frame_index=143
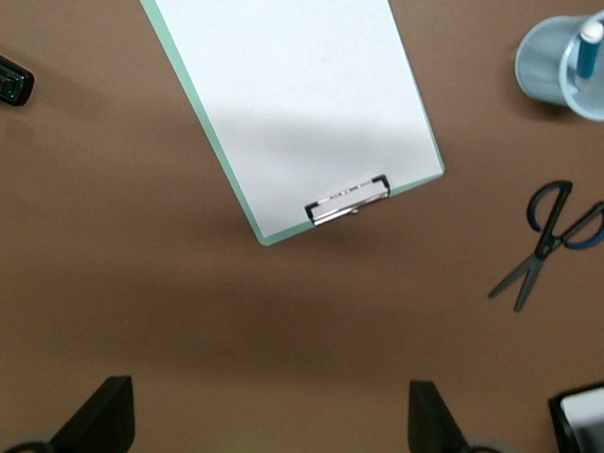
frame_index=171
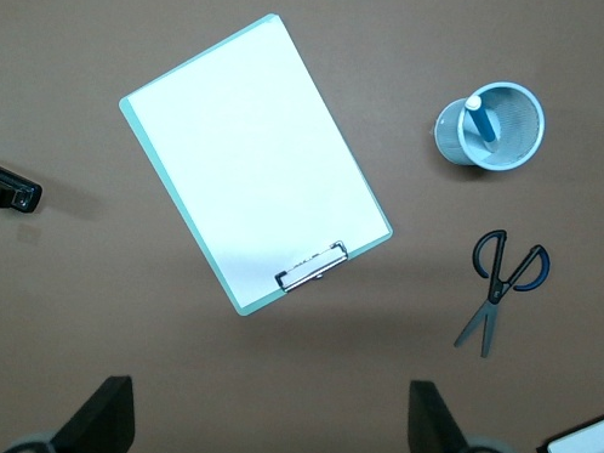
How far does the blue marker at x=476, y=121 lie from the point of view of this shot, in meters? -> Roughly 0.485 meters
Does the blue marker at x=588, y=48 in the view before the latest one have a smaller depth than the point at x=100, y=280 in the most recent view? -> Yes
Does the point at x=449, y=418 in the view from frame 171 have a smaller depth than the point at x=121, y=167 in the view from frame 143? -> Yes
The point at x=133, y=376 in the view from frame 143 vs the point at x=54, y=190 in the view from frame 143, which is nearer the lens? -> The point at x=54, y=190 in the view from frame 143
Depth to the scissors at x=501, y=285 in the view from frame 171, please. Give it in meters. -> Roughly 0.587 meters
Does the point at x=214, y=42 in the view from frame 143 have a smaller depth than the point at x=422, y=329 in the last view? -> Yes
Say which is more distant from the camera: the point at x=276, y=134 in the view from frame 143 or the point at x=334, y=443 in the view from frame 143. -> The point at x=334, y=443 in the view from frame 143
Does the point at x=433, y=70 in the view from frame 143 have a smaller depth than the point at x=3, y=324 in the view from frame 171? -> Yes
